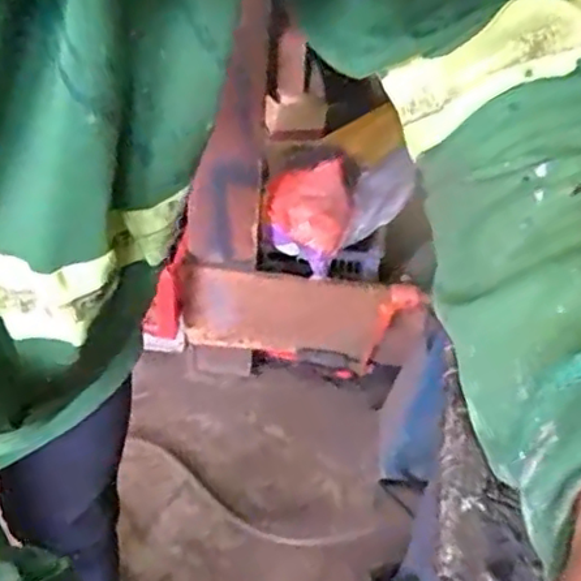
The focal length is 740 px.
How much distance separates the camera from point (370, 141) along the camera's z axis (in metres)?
1.24

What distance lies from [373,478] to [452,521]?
1.12 meters

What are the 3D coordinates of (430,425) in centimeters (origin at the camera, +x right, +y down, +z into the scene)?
(23.2, 22.4, 121.4)

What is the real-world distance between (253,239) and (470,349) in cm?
104.7

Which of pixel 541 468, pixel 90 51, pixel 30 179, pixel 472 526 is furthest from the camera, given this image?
pixel 30 179

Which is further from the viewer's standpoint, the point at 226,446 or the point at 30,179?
the point at 226,446

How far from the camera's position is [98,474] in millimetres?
652

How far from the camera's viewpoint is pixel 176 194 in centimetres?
33.8

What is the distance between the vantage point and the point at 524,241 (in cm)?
22.7

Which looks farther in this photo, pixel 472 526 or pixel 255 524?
pixel 255 524

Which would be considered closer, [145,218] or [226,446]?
[145,218]

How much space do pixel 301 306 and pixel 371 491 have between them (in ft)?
1.14

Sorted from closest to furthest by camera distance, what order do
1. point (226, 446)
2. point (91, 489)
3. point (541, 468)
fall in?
point (541, 468) → point (91, 489) → point (226, 446)

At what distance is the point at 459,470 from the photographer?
23.4 cm

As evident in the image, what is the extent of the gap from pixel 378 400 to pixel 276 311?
11.37 inches

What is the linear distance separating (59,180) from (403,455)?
106.9cm

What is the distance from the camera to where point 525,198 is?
231 millimetres

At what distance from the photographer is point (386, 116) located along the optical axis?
1231 millimetres

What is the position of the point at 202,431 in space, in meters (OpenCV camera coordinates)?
(-0.164, 0.264, 1.359)

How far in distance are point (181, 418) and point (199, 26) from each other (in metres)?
1.16

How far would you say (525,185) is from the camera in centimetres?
23.2

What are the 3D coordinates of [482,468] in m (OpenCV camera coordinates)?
(0.062, 0.057, 0.235)

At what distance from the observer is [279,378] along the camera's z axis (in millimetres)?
1461
